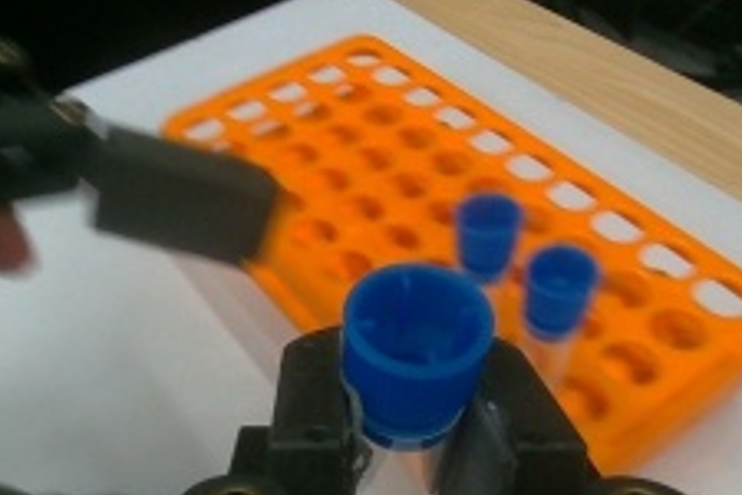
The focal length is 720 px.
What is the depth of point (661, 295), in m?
0.239
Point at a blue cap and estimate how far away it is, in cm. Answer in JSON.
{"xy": [562, 275], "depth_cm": 15.8}
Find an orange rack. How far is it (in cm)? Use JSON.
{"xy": [377, 143], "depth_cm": 30.2}
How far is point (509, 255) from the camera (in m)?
0.174
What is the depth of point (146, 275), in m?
0.334
